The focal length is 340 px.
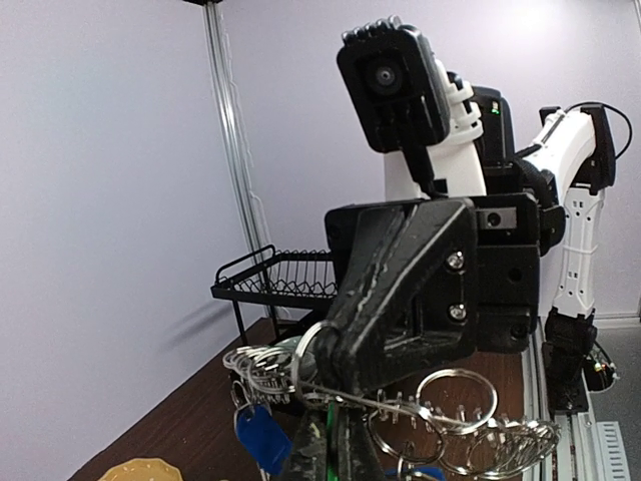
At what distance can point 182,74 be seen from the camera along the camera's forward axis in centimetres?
71.6

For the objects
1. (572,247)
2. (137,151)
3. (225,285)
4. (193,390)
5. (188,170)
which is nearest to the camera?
(572,247)

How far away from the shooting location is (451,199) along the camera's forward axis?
123mm

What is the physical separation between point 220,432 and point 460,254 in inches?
22.97

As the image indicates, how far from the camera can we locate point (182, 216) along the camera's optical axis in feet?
2.416

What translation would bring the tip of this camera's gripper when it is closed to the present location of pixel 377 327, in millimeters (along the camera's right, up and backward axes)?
(11, 32, 6)

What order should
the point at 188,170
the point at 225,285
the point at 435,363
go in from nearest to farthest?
the point at 435,363 < the point at 225,285 < the point at 188,170

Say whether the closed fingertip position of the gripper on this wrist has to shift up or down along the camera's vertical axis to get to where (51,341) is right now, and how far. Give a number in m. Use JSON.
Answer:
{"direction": "down", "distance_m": 0.107}

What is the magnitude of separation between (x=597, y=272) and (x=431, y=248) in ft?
2.392

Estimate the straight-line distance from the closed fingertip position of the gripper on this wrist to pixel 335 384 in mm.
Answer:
21

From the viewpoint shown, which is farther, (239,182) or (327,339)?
(239,182)

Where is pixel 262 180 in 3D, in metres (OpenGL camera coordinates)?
(-0.184, 0.190, -0.896)

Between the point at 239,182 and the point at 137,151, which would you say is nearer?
the point at 137,151

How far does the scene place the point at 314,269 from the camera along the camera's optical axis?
90.7cm

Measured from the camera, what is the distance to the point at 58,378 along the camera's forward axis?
0.437 meters

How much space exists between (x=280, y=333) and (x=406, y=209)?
0.651 m

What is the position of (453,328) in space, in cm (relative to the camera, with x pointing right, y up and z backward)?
(4.8, -3.0, -12.4)

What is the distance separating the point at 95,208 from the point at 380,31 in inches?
25.07

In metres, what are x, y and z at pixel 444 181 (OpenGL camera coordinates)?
(0.052, 0.032, -0.147)

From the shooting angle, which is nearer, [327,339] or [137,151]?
[327,339]

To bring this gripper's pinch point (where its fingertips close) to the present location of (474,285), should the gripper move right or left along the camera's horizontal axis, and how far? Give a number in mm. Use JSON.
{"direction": "right", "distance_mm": 56}

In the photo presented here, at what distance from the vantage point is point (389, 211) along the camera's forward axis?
134 millimetres

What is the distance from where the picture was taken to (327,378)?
82 mm

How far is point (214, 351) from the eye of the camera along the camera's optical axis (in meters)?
0.801

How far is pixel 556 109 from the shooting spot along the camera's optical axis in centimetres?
34.4

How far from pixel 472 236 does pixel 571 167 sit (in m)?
0.267

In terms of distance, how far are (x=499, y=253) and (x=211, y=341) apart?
79.6cm
